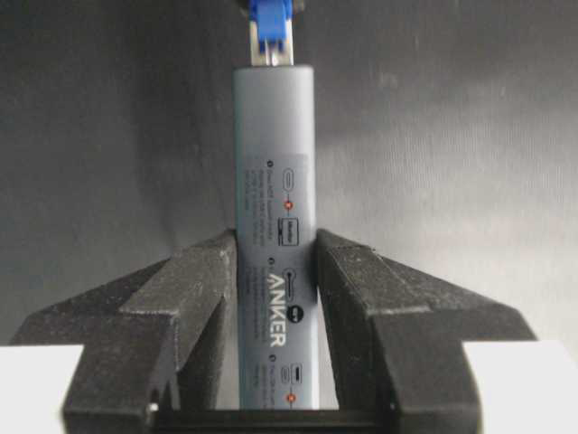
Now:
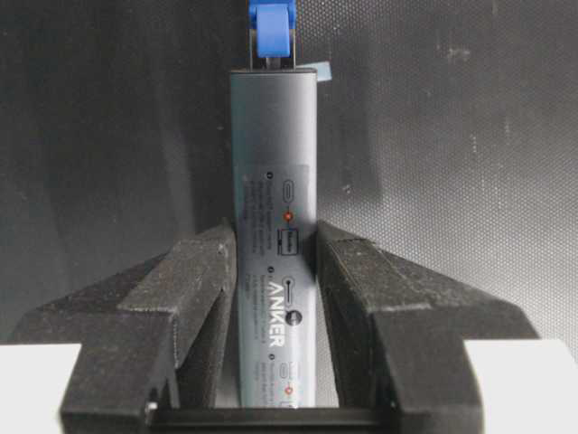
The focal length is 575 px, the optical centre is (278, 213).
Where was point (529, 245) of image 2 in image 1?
hidden
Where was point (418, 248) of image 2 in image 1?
hidden
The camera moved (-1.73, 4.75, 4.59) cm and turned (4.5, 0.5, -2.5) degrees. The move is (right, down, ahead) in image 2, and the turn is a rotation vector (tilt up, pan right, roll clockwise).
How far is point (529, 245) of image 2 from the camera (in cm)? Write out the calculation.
Match in image 1: hidden, so can't triangulate
Depth: about 16.1 cm
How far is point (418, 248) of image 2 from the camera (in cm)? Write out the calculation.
Match in image 1: hidden, so can't triangulate
Depth: about 16.2 cm
